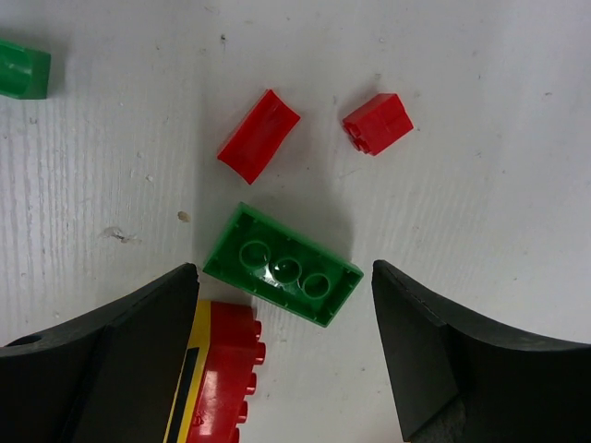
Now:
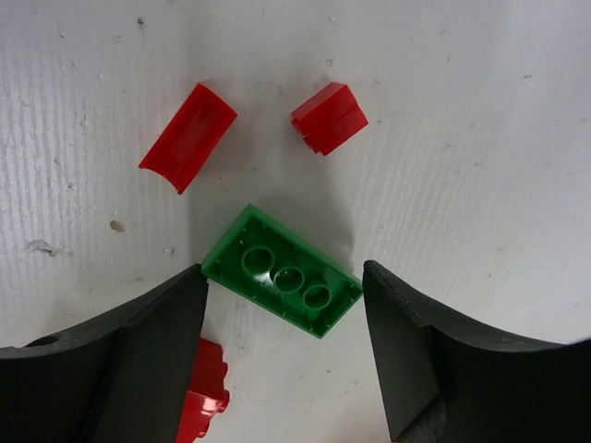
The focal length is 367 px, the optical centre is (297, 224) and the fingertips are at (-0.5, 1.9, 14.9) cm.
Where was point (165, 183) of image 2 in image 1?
[232, 177]
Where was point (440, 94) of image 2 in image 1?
[472, 107]
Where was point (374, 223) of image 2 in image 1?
[410, 223]
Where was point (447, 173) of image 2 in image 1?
[477, 179]
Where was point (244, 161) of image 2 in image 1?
[300, 160]
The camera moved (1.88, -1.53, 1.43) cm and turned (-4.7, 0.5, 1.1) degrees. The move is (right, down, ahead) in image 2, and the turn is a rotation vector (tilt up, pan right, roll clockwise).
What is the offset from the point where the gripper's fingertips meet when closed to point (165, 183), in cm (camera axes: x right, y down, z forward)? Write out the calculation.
Same point in image 1: (232, 177)
Lens distortion: small
Corrected for the turn = (232, 177) rotated by (4.7, -0.5, -1.1) degrees = (227, 147)
Disparity in x = 227 − 165 = 62 px
Pixels from centre = 227 − 297 = -70 px
Depth = (focal length × move right − pixels from centre × move ahead) ÷ disparity = (367 × 1.88 − (-70) × 1.43) ÷ 62 = (689.96 − (-100.1)) ÷ 62 = 790.06 ÷ 62 = 12.7 cm
Right of the camera = (x − centre x) × depth ÷ focal length = (165 − 297) × 12.7 ÷ 367 = -4.6 cm
Down from the camera = (y − centre y) × depth ÷ focal length = (183 − 224) × 12.7 ÷ 367 = -1.4 cm
From the fingertips = (right, down, depth) − fingertips = (-4.6, -1.4, 12.7) − (-0.5, 1.9, 14.9) = (-4.1, -3.3, -2.2) cm
Is that point where the fingertips would close? no
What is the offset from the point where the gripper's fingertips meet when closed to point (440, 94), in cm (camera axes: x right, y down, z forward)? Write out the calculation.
Same point in image 1: (472, 107)
Lens distortion: small
Corrected for the turn = (472, 107) rotated by (4.7, -0.5, -1.1) degrees = (471, 70)
Disparity in x = 471 − 440 = 31 px
Pixels from centre = 471 − 297 = 174 px
Depth = (focal length × move right − pixels from centre × move ahead) ÷ disparity = (367 × 1.88 − 174 × 1.43) ÷ 31 = (689.96 − 248.82) ÷ 31 = 441.14 ÷ 31 = 14.2 cm
Right of the camera = (x − centre x) × depth ÷ focal length = (440 − 297) × 14.2 ÷ 367 = 5.5 cm
Down from the camera = (y − centre y) × depth ÷ focal length = (94 − 224) × 14.2 ÷ 367 = -5.0 cm
From the fingertips = (right, down, depth) − fingertips = (5.5, -5.0, 14.2) − (-0.5, 1.9, 14.9) = (6.0, -6.9, -0.7) cm
Is that point where the fingertips would close? no
